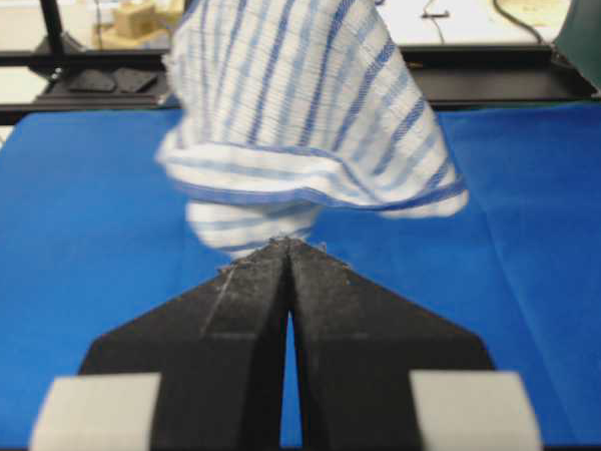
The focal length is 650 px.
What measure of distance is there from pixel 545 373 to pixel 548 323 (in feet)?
0.175

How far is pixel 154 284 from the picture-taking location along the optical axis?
1.784 feet

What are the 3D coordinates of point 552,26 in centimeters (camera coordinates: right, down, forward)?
(40.6, -32.1, 105.8)

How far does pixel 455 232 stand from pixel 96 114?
454 millimetres

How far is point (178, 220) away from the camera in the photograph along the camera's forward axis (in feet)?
2.019

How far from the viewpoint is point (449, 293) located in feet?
1.753

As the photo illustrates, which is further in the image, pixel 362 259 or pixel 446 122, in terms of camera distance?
pixel 446 122

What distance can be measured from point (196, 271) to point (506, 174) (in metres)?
0.337

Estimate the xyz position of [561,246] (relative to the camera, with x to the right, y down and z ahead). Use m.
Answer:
(0.232, 0.018, 0.582)

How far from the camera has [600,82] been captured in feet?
2.636

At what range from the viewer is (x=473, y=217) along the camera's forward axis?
0.617 metres

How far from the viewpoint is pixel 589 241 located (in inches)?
23.16

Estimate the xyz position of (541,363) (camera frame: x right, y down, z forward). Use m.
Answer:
(0.175, 0.100, 0.473)

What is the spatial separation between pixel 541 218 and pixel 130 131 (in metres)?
0.457

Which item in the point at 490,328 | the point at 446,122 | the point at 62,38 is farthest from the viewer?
the point at 62,38

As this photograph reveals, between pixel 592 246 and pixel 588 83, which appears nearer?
pixel 592 246

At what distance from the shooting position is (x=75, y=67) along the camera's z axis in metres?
0.926

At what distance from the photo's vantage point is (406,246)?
1.914 feet

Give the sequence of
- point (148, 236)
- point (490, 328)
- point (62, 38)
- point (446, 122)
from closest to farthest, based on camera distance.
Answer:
point (490, 328)
point (148, 236)
point (446, 122)
point (62, 38)

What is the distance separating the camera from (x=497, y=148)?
0.718 m

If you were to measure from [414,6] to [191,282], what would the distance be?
31.44 inches

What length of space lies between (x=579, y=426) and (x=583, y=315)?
11.1cm
